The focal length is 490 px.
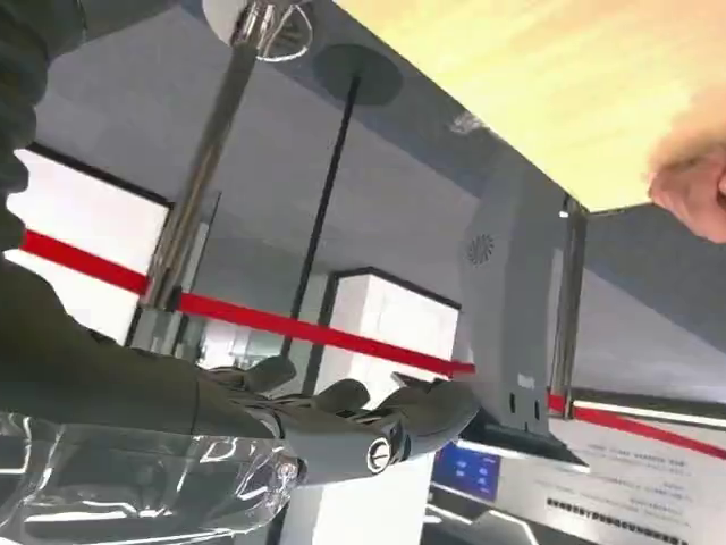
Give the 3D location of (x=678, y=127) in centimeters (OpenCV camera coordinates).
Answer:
(25.3, -11.6, 39.5)

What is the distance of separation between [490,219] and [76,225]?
2.296 meters

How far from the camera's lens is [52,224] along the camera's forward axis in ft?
8.489

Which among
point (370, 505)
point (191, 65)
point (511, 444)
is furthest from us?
point (370, 505)

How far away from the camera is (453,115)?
1.682 m

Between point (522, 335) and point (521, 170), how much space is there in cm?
46.3

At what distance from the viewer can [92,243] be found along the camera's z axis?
2.697 metres

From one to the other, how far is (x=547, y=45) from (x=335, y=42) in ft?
4.119

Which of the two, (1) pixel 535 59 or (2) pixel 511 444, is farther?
(2) pixel 511 444

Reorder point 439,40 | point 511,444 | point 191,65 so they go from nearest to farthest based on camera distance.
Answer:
point 439,40, point 511,444, point 191,65

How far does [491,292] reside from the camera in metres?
1.340

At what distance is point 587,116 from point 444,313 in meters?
3.661

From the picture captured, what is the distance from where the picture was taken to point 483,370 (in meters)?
1.271

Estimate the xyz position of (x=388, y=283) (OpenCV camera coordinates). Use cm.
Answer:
(18.8, 8.2, 368.1)

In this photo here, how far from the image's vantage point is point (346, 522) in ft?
10.452

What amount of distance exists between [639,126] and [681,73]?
66mm

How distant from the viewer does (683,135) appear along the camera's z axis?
40.4 cm

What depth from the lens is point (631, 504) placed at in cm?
621.2

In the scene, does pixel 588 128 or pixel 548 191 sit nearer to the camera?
pixel 588 128

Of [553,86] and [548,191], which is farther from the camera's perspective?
[548,191]

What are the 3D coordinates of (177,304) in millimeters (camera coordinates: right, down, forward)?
(-443, 77, 1161)

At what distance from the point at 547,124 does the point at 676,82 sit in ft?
0.321

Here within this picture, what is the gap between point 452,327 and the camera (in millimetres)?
4058
